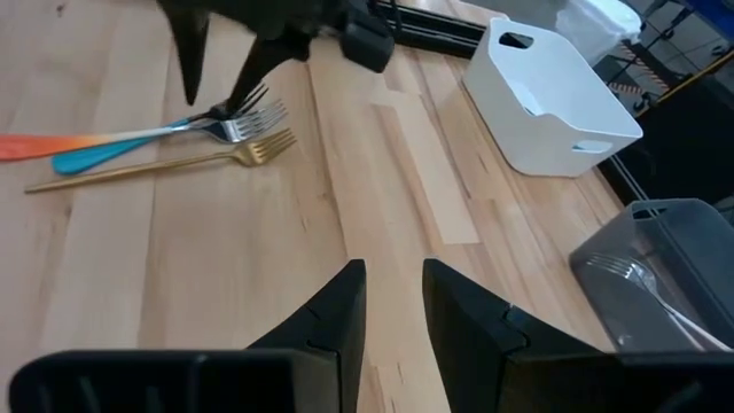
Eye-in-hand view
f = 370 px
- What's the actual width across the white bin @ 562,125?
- around 20.5 cm
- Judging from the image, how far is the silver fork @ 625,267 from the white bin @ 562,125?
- around 14.6 cm
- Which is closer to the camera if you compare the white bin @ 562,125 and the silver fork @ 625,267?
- the silver fork
